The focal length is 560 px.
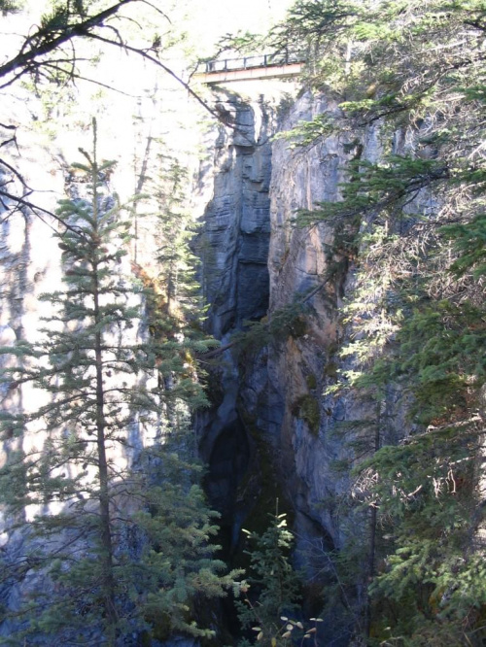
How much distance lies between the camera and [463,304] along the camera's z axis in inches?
202

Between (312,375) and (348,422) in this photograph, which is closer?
(348,422)

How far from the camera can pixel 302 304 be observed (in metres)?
13.8

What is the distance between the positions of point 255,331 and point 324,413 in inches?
110

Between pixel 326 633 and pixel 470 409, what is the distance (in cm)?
949

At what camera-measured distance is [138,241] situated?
15.1 metres

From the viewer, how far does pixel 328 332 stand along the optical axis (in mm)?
14570

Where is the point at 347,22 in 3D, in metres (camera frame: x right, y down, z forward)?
(1.62, -4.67, 8.62)

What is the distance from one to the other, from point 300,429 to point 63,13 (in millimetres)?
13856

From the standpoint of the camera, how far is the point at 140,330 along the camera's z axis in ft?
43.2

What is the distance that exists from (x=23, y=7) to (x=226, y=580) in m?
6.35

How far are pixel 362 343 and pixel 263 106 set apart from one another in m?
17.1

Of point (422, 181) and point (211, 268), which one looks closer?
point (422, 181)

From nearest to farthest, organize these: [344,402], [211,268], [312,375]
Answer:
[344,402], [312,375], [211,268]

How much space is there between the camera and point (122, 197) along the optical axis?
14242 millimetres

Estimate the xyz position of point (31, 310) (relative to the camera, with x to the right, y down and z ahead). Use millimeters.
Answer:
(-4528, -281, 11898)

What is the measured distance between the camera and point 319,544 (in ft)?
47.8

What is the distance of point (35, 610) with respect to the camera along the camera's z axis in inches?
299

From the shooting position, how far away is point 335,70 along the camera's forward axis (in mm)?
9172

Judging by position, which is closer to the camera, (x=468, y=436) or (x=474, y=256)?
(x=474, y=256)

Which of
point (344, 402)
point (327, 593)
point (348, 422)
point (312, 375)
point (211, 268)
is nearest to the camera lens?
point (348, 422)

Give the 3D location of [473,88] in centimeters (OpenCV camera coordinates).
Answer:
(187, -190, 450)

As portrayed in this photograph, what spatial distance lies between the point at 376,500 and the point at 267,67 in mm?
19472
